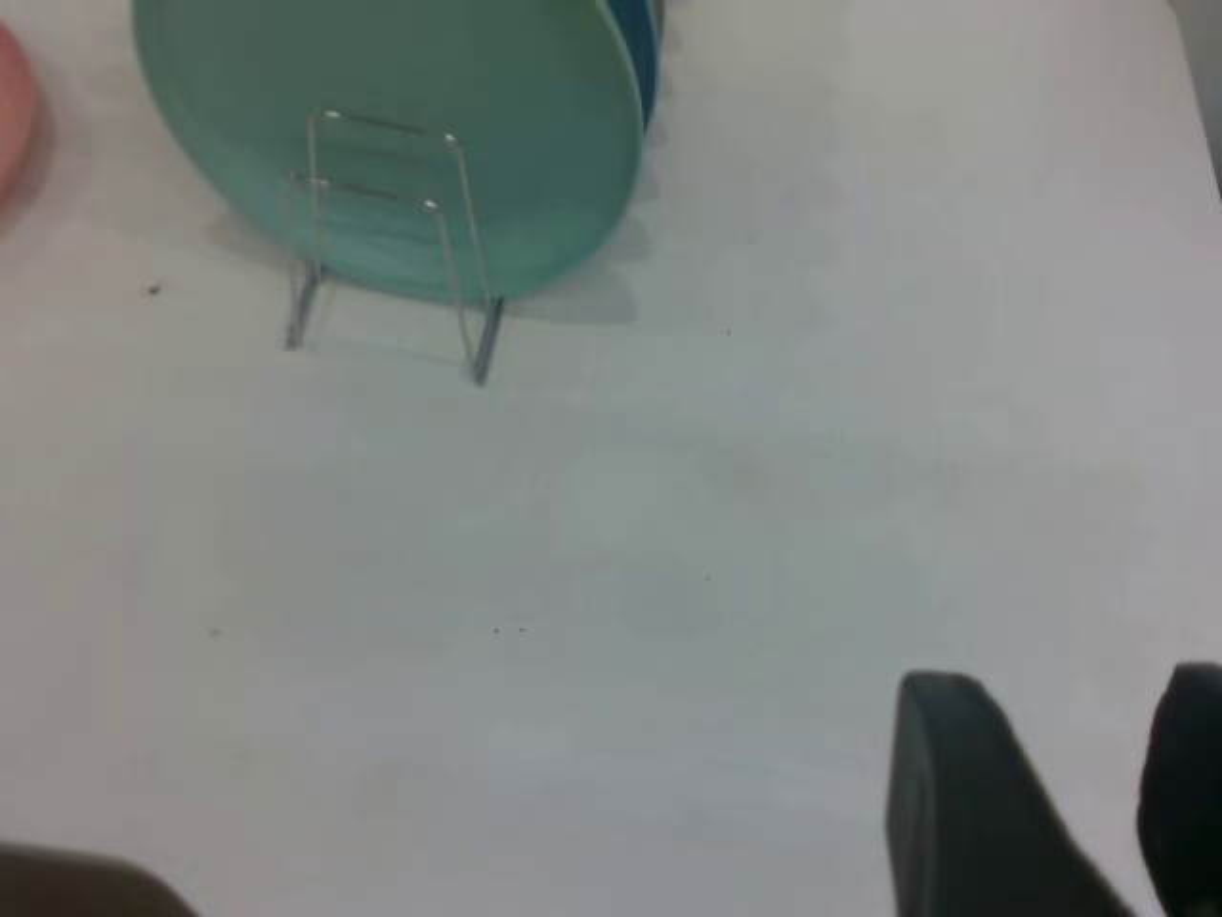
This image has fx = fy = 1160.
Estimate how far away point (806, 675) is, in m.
0.452
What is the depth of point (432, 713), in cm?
43.3
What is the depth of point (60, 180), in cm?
55.7
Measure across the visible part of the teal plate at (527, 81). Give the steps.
True span ≈ 19.0 cm
Edge pixels: (188, 149), (640, 149)
Span in the image = 640 - 188 = 452 px
